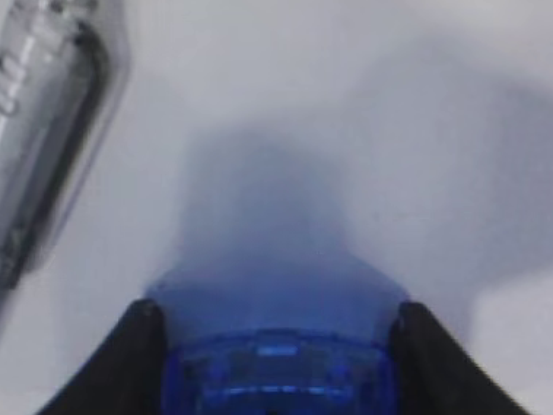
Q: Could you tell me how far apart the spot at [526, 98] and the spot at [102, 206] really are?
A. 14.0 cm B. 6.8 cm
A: B. 6.8 cm
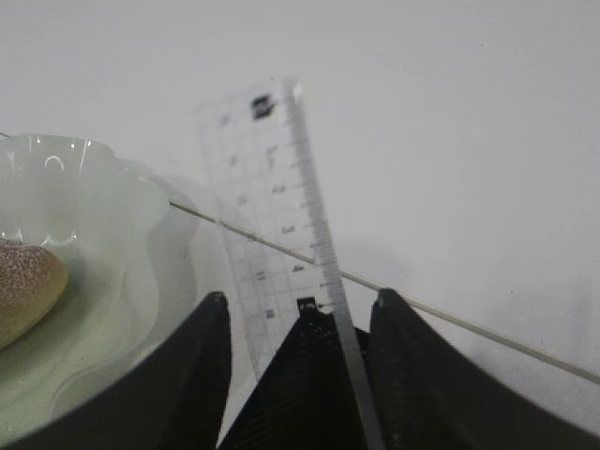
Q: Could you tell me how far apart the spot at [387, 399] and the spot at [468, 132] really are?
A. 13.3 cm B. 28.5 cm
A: B. 28.5 cm
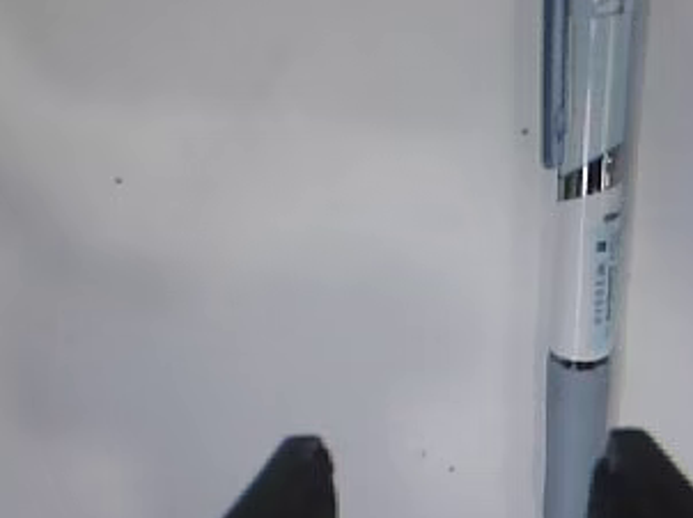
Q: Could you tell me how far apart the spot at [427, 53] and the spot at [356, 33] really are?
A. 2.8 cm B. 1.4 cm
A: B. 1.4 cm
